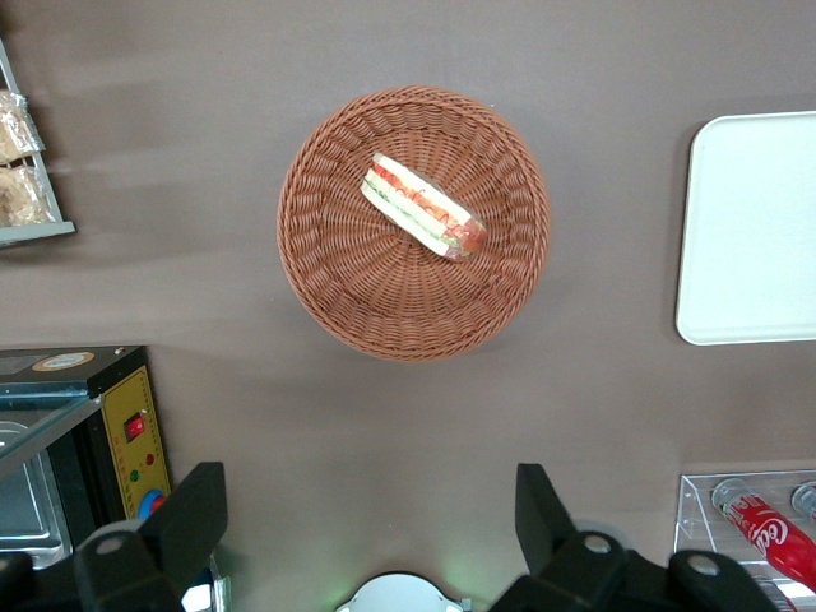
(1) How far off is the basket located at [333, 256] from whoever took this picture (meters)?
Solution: 0.585 meters
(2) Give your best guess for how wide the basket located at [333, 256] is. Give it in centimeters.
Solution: 29.3 centimeters
